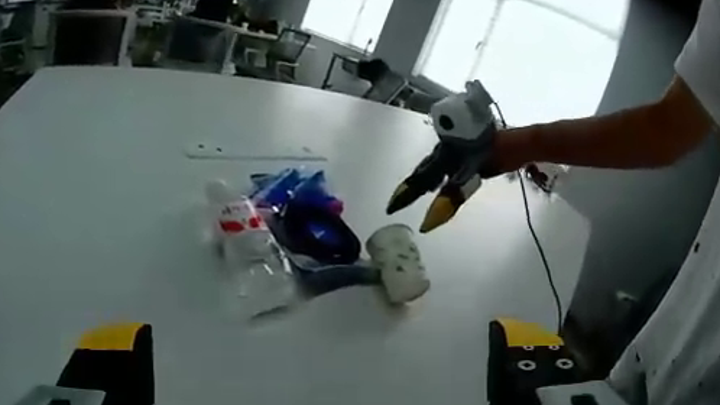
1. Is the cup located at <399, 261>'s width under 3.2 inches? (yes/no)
Yes
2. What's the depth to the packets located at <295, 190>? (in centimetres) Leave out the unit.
41.9
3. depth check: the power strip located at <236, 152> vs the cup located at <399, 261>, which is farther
power strip
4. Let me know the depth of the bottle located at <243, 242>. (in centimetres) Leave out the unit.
29.0
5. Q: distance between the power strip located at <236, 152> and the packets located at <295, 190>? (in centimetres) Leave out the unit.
18.3
